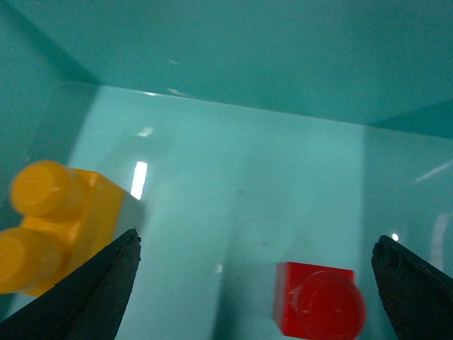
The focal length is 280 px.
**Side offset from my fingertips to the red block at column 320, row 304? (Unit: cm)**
2.5 centimetres right, roughly.

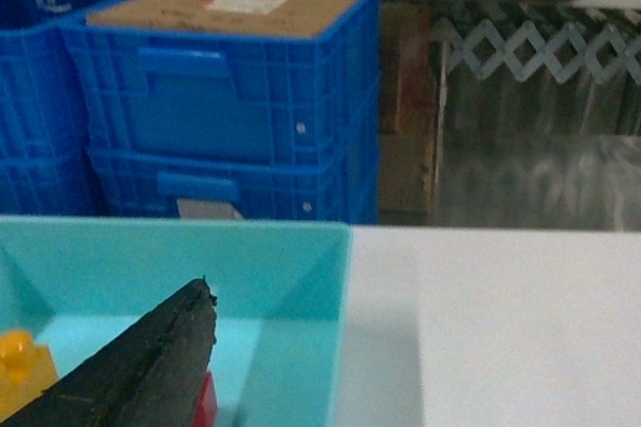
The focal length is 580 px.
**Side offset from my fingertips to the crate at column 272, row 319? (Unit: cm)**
13.0 centimetres left, roughly.

